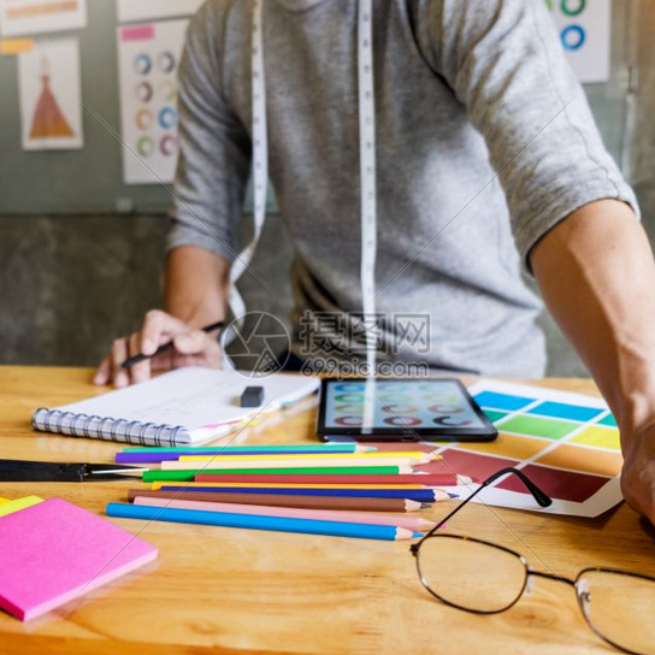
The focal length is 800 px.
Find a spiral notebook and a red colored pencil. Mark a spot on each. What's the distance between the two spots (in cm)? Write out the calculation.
Spiral notebook: at (173, 408), depth ≈ 60.1 cm
Red colored pencil: at (341, 478), depth ≈ 44.1 cm
Gap across the image ≈ 12.6 cm
Depth gap = 60.1 - 44.1 = 16.0 cm
Total distance = √(gap across the image² + depth gap²) = √(12.6² + 16.0²) = 20.4 cm
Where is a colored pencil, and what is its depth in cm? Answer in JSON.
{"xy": [261, 523], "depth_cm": 40.8}
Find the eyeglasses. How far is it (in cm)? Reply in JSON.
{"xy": [595, 589], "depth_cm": 35.7}
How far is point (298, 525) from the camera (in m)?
0.405
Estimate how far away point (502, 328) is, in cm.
87.7
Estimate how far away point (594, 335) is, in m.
0.527
